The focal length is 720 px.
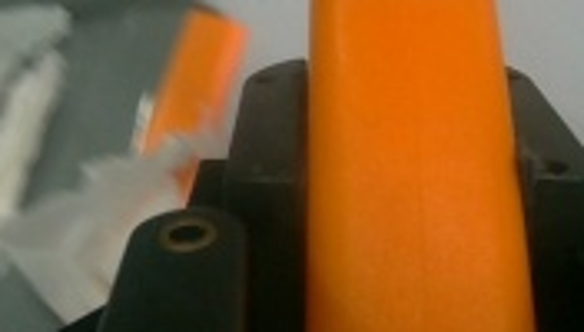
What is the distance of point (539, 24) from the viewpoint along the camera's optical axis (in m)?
0.197

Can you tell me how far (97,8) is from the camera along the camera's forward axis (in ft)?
0.714

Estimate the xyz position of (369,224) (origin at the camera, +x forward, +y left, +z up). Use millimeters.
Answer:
(76, -8, -6)

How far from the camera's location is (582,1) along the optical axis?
0.649ft

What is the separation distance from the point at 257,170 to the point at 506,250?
2.8 centimetres

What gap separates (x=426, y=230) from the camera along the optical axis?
0.075m

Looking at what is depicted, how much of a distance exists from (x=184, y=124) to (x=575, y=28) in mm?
110

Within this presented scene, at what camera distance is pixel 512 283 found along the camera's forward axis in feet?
0.244

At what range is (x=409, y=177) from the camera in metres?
0.077

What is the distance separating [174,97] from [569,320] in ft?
0.443

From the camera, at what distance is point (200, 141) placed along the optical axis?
18.8 cm

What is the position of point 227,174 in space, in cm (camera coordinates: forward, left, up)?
(8.1, 0.7, -0.1)

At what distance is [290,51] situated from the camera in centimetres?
20.4

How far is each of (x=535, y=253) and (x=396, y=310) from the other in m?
0.018

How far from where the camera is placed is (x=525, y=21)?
0.197m

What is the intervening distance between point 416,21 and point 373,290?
1.26 inches

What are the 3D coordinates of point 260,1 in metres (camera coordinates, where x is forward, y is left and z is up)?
(0.213, 0.009, 0.049)
